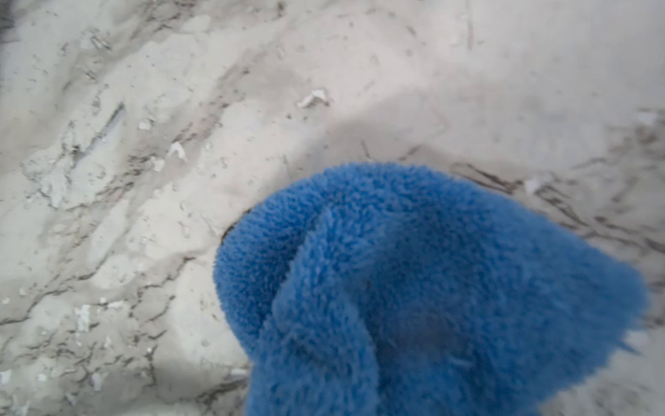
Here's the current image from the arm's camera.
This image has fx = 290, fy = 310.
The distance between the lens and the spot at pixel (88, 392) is 11 centimeters.
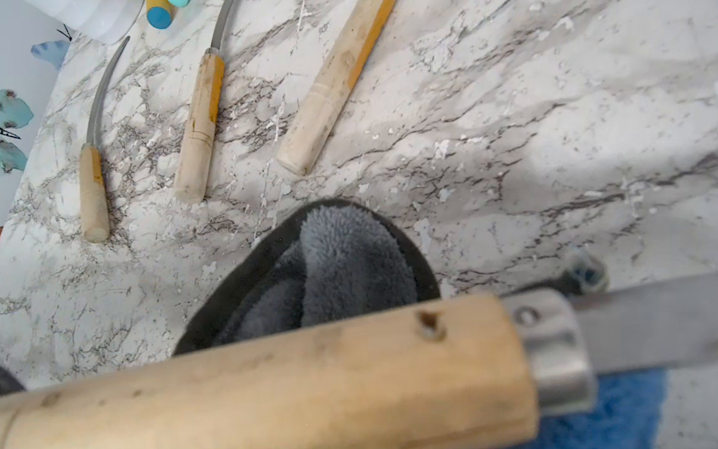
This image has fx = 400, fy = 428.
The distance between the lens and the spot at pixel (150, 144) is 39 centimeters.
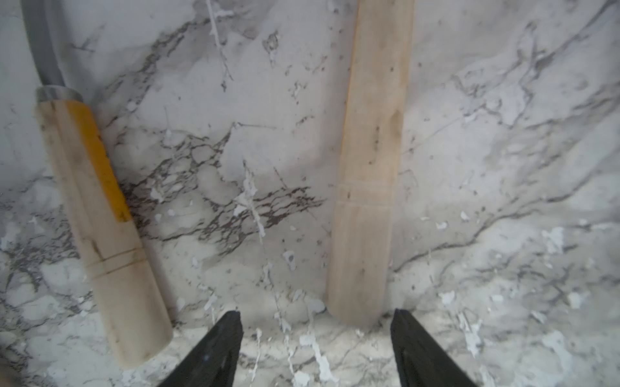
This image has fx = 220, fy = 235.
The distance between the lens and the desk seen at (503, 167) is 9 centimeters.
